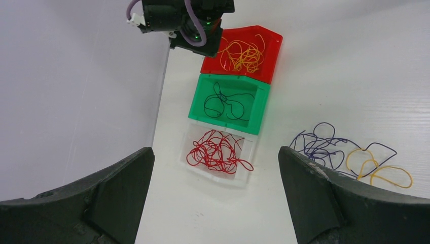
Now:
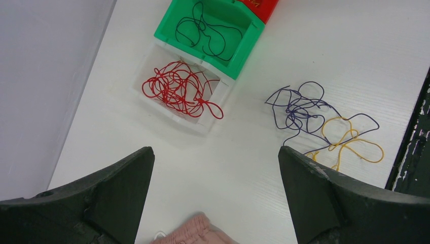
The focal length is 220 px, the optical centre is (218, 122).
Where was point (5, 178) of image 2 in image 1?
out of view
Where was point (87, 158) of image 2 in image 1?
[158, 223]
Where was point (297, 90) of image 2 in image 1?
[313, 133]
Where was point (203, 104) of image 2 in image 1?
[236, 162]
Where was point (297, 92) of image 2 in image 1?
[313, 134]
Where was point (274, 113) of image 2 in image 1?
hidden
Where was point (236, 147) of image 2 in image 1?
[272, 194]
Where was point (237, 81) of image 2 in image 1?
[260, 135]
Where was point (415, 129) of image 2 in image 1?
out of view
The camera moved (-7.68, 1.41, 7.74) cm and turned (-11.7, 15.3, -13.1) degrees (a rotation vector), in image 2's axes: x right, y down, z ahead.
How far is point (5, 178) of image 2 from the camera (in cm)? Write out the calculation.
Match in image 1: out of view, so can't triangulate
Depth by eye ≈ 50.8 cm
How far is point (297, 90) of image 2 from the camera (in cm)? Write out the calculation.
Match in image 1: (313, 133)
Lens distortion: small
Corrected for the turn = (313, 133) rotated by (11.7, -15.3, 13.1) degrees = (250, 102)
Disparity in x = 250 − 297 = -47 px
Pixels from centre = 250 − 218 = 32 px
Depth = (focal length × move right − pixels from centre × move ahead) / disparity = (220 × (-7.68) − 32 × 7.74) / (-47) = (-1689.6 − 247.68) / (-47) = -1937.28 / (-47) = 41.2 cm
